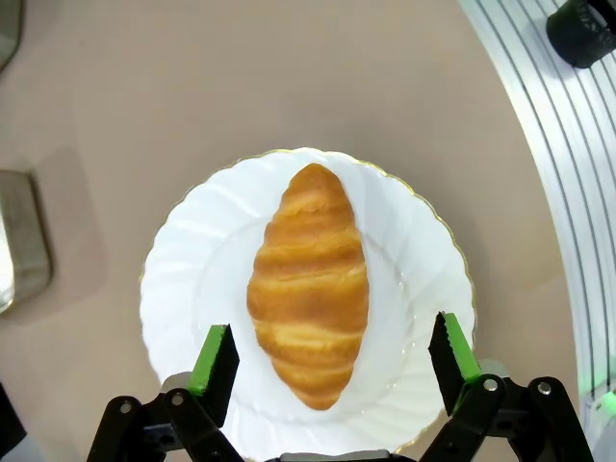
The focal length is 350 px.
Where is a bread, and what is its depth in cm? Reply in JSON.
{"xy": [309, 289], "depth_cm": 17.1}
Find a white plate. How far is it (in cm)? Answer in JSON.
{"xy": [423, 250], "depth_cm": 19.8}
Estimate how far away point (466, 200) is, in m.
0.21
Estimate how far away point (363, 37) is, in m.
0.21
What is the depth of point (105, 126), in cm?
23.7
